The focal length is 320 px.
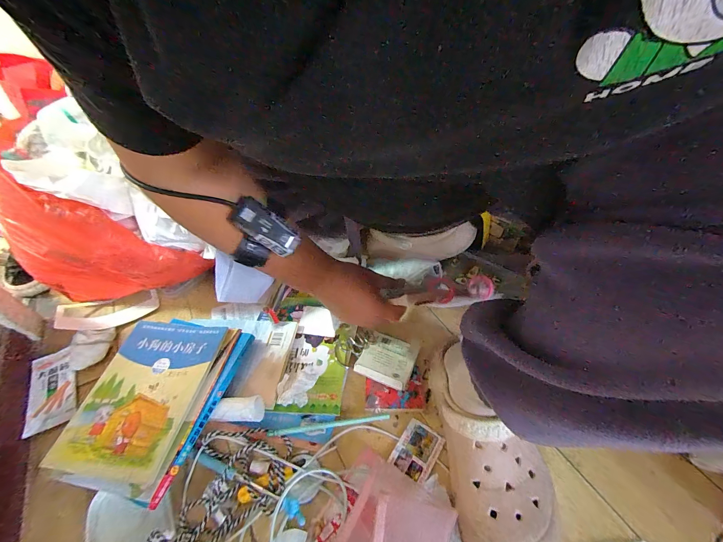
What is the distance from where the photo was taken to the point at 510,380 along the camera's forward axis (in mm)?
297

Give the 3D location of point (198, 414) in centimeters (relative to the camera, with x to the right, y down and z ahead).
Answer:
(-22.2, 19.5, 43.3)

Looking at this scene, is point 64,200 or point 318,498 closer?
point 318,498

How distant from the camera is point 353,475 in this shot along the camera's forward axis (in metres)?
0.424

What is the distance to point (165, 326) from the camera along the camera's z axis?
1.776 feet

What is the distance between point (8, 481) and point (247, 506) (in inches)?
12.18

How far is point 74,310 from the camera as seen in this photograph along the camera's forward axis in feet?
2.004

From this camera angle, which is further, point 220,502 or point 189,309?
point 189,309

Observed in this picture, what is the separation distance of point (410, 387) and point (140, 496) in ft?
1.196

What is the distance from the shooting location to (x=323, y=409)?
0.466m

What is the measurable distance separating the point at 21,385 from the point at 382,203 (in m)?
0.610

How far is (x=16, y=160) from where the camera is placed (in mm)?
500

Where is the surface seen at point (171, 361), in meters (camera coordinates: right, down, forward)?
(-0.294, 0.140, 0.492)

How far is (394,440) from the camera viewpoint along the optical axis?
45.1 centimetres

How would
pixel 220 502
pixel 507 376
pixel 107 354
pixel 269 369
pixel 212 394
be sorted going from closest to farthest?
pixel 507 376, pixel 220 502, pixel 212 394, pixel 269 369, pixel 107 354

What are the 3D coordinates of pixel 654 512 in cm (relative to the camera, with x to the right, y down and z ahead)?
(36.3, 29.9, 39.4)

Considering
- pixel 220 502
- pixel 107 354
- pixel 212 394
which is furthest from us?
pixel 107 354

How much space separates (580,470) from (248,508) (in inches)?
17.28

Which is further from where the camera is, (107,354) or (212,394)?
(107,354)

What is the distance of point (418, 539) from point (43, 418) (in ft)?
1.820

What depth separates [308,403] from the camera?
18.51 inches

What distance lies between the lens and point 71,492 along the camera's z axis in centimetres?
42.9
